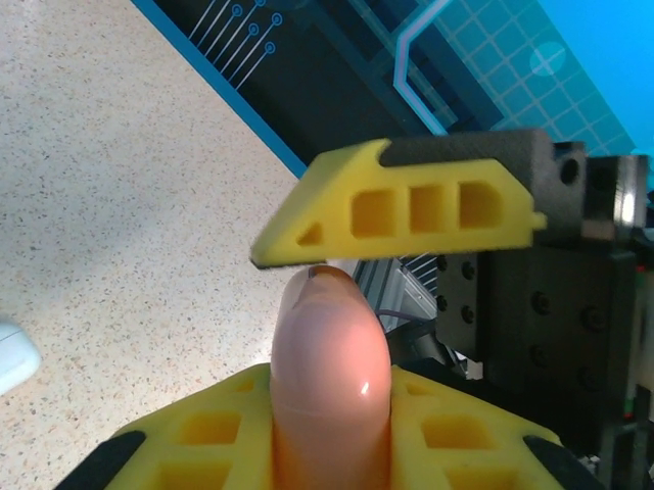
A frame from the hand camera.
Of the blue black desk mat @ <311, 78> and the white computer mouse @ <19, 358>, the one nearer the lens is the white computer mouse.
